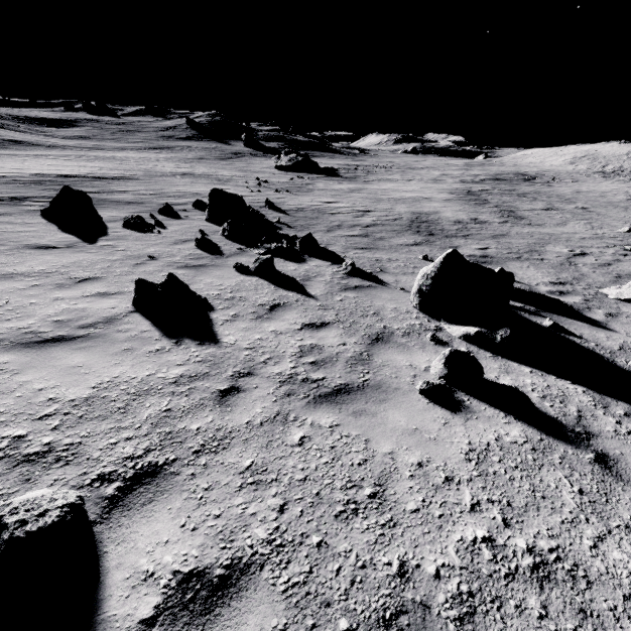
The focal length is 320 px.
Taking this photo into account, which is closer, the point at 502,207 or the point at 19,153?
the point at 502,207

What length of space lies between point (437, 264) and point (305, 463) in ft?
15.3

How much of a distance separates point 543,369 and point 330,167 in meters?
48.5

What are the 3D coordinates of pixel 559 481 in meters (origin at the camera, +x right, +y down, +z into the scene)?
(2.33, 1.58, 3.06)

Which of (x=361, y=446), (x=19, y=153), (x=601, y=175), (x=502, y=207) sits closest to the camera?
(x=361, y=446)

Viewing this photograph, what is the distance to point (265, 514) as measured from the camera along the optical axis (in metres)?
2.49

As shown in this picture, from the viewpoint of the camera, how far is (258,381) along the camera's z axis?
408 cm

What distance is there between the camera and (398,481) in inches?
114

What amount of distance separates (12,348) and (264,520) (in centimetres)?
422

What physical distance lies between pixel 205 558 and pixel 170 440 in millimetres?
1195

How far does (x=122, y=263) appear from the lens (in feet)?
26.2

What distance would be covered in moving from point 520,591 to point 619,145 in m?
100

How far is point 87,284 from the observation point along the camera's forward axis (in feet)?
21.7

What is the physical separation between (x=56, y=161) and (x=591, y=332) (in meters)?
39.7

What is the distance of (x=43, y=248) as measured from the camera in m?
8.60

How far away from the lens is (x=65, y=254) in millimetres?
8260

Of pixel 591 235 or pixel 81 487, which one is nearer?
pixel 81 487

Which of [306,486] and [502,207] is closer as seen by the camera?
[306,486]

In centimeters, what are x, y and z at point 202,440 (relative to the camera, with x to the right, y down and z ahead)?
(-109, 121, 311)

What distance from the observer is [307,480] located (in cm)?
281

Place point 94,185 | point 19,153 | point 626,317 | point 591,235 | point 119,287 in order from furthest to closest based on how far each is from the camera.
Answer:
point 19,153 > point 94,185 > point 591,235 > point 626,317 > point 119,287

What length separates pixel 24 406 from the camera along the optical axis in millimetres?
3304

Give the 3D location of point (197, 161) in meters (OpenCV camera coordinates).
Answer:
(-15.90, -20.63, 43.55)
